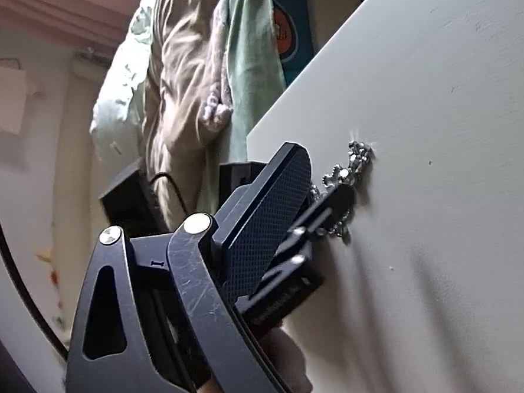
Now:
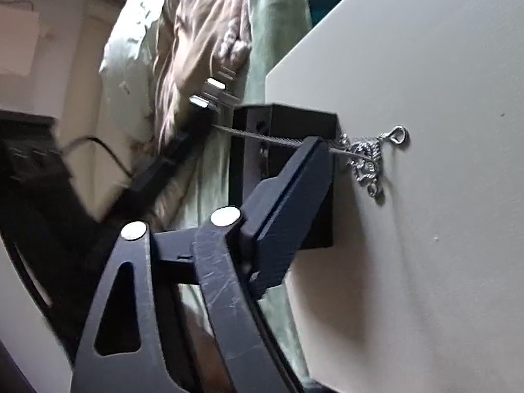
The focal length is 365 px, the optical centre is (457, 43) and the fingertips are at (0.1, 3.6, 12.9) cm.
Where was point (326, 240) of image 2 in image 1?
[317, 279]
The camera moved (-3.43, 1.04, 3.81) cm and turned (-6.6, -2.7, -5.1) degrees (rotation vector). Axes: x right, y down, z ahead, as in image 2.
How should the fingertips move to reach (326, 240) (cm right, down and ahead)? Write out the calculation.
Match in image 1: (317, 279)
Lens distortion: too large to triangulate
Depth ≈ 24.7 cm
Right of the camera ≈ -10.5 cm
Down from the camera ≈ 15.8 cm
From the fingertips = (right, down, depth) - fingertips = (-10.5, 15.8, 24.7) - (0.1, 3.6, 12.9) = (-10.6, 12.2, 11.8) cm
Would closing now pinch that exact spot? no
